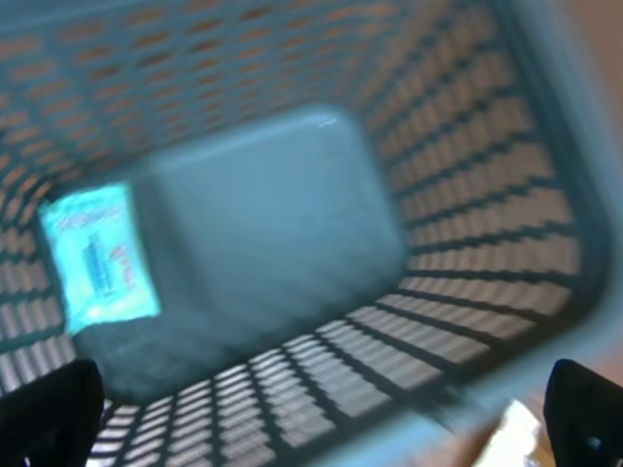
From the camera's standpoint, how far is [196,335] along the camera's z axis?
16.73 inches

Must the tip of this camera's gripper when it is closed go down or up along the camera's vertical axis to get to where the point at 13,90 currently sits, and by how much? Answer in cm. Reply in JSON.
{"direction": "up", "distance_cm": 12.2}

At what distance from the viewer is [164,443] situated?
0.292 meters

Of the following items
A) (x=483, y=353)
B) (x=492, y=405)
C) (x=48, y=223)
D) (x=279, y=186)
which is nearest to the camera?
(x=492, y=405)

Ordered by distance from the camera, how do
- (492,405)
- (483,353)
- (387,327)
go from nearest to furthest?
(492,405)
(483,353)
(387,327)

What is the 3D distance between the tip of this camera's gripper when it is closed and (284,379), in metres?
0.251

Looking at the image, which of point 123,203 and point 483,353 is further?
point 123,203

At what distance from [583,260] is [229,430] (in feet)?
0.842

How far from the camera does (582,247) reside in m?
0.270

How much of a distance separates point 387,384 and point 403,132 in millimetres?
254

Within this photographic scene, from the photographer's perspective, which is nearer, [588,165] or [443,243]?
[588,165]

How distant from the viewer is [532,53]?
0.875 feet

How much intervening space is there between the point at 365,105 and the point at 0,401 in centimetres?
43.1

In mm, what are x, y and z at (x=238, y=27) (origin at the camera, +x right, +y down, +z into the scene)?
(-52, -146, 298)

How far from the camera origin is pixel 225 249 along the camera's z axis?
44.2 centimetres

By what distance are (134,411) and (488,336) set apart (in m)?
0.309

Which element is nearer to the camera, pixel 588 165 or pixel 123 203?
pixel 588 165

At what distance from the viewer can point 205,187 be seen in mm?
446

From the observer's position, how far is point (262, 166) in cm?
46.1

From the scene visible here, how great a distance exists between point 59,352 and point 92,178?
16.5 centimetres

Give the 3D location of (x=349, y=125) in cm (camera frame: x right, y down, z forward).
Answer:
(4.4, -12.4, 48.4)

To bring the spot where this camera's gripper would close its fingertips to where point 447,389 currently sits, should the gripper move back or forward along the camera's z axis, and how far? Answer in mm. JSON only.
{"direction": "forward", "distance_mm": 133}

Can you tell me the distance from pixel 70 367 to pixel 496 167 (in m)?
0.316

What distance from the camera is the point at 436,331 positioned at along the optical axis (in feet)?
1.024

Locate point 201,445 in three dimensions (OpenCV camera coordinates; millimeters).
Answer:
(-70, 136, 269)

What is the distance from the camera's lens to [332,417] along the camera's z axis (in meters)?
0.246

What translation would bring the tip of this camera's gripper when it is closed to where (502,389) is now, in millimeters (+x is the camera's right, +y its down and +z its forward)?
(99, 47, 122)
